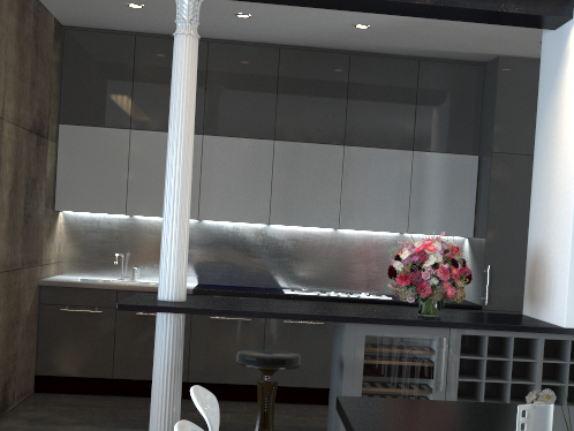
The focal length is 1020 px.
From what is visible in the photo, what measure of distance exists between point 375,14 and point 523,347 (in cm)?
259

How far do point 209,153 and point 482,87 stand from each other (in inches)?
95.6

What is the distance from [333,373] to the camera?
6816mm

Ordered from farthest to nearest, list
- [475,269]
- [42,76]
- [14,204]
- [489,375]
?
[475,269]
[42,76]
[14,204]
[489,375]

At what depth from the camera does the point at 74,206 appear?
873 centimetres

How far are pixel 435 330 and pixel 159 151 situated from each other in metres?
3.48

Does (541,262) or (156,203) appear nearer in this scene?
(541,262)

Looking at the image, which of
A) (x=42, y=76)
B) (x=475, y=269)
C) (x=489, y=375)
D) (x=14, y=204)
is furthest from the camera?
(x=475, y=269)

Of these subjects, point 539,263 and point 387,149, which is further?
point 387,149

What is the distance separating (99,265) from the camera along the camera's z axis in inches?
358

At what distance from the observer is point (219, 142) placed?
8781 mm

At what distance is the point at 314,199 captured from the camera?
346 inches

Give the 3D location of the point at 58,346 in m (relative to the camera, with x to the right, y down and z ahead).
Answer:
(-1.82, 1.05, 8.30)

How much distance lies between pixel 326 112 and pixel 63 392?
125 inches

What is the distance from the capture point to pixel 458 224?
884cm

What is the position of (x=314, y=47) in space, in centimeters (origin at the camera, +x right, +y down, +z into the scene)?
(24, -143, 884)

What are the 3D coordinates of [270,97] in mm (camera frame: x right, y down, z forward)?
(-135, -997, 8795)

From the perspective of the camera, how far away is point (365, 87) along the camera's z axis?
8.83 metres

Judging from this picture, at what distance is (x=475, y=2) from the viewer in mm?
6451

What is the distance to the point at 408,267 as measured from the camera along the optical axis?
635 centimetres

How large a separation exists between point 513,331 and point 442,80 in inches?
130

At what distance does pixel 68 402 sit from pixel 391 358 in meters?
2.97

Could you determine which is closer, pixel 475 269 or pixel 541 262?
pixel 541 262
